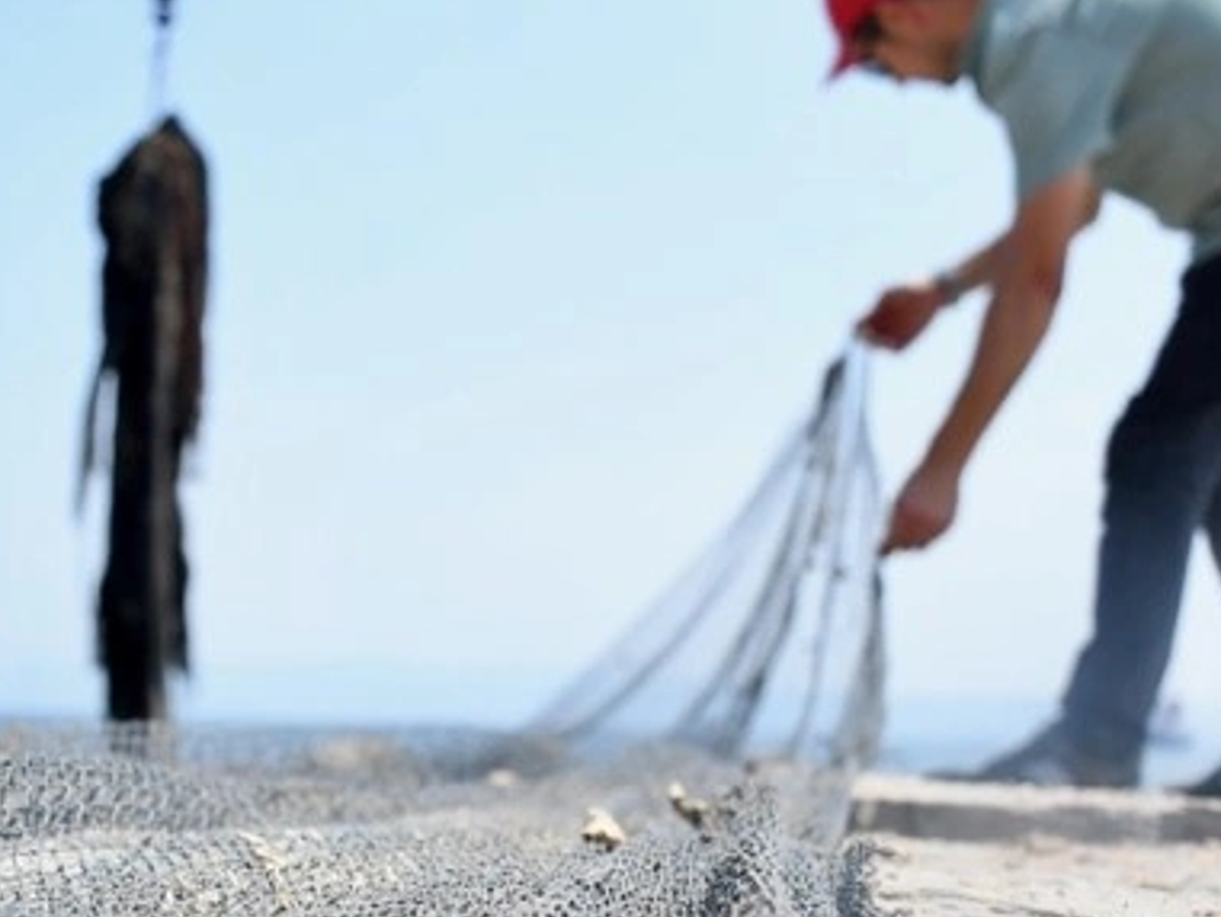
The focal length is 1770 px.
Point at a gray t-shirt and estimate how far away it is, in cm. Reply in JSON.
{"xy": [1190, 100], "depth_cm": 234.6}
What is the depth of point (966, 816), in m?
2.356
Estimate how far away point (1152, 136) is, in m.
2.390
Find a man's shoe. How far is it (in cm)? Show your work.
Position in the image: (1055, 764)
Endpoints: (934, 774), (1139, 758)
Size in pixels = sqrt((1139 - 934)^2 + (774 - 758)^2) = 206 px
Physical size ≈ 31.1 cm
Distance from the camera = focal length * physical size / size in pixels = 1770 * 31.1 / 206 = 267.2 cm
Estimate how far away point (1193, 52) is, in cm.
231.0
